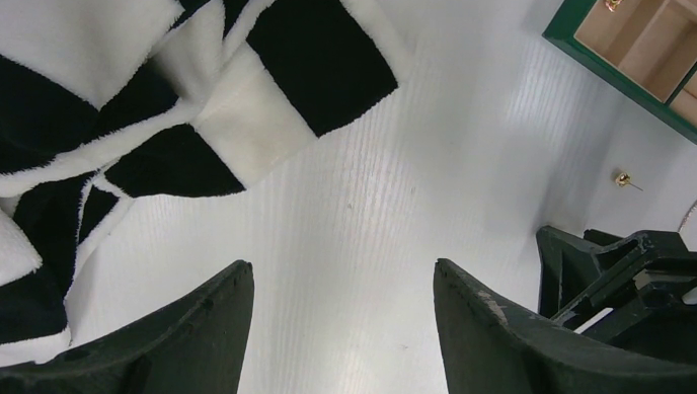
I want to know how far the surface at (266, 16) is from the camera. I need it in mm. I'd say 223 mm.
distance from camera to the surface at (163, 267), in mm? Roughly 284 mm.
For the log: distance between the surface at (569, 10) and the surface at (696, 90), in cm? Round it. Approximately 10 cm.
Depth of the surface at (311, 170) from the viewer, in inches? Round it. I'd estimate 11 in.
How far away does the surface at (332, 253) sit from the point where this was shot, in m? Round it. It's about 0.30 m away.
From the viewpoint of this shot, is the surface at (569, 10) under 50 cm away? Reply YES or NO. YES
